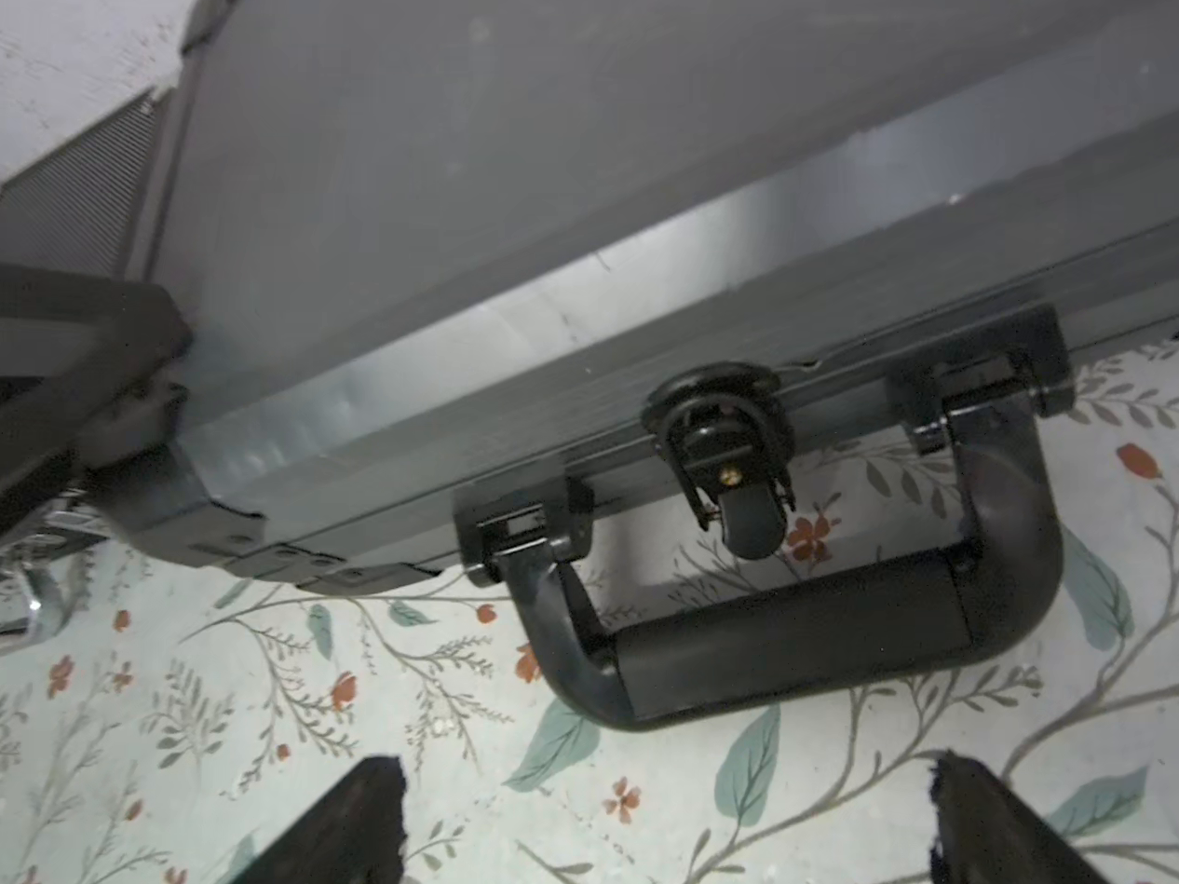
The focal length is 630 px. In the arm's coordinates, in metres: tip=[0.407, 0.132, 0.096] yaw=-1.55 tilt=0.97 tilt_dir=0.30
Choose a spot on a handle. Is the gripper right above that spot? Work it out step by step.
Handle: at (928, 610)
Where the gripper would land: (789, 786)
Error right in the picture ≈ 0.041 m
Error up in the picture ≈ 0.036 m
Picture right, in the arm's axes = (cos(yaw), sin(yaw)) = (cos(-1.55), sin(-1.55)) = (0.021, -1.000)
Picture up, in the arm's axes = (-sin(yaw), cos(yaw)) = (1.000, 0.021)
Move = error right * picture right + error up * picture up = 0.041 * (0.021, -1.000) + 0.036 * (1.000, 0.021) = (0.037, -0.040) m
Target = tip + move = (0.407, 0.132) + (0.037, -0.040) = (0.444, 0.092) m
Length of the move = sqrt(0.037^2 + (-0.040)^2) = 0.054 m
Lined up (within 0.02 m)? 0.054 >= 0.02, so no
